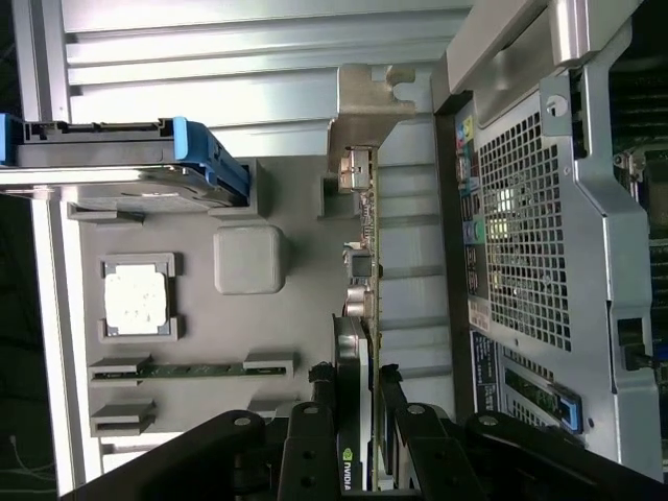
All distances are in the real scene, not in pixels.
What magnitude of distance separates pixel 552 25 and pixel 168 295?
27.7 cm

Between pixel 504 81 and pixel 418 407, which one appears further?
pixel 504 81

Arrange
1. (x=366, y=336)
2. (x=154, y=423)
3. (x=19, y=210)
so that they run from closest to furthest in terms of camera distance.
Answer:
(x=366, y=336), (x=154, y=423), (x=19, y=210)

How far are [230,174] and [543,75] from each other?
158 mm

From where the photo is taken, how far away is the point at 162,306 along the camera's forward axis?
296mm

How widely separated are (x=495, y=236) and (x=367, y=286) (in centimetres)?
12.9

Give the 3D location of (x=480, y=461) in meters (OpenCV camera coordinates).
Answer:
(0.035, 0.049, 0.098)

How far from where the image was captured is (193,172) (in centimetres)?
17.5

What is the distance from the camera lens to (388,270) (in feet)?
1.054

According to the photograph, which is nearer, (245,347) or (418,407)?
(418,407)

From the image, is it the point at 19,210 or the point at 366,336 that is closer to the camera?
the point at 366,336

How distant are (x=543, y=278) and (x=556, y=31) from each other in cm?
10.7

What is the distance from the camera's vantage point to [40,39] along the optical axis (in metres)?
0.314

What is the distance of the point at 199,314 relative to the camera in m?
0.312

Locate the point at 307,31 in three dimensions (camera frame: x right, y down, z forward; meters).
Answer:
(-0.020, -0.173, 0.315)

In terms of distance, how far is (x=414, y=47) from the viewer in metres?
0.316

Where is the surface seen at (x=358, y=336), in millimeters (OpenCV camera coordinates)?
(9, 29, 145)

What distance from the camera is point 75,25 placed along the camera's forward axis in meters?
0.314

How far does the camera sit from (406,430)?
9.7 cm

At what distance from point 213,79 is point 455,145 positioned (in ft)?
0.627

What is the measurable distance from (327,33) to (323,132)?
7.6cm

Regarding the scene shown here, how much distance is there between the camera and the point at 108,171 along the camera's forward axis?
0.164 m

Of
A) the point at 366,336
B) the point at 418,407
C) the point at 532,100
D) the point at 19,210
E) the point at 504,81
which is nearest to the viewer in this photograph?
the point at 418,407
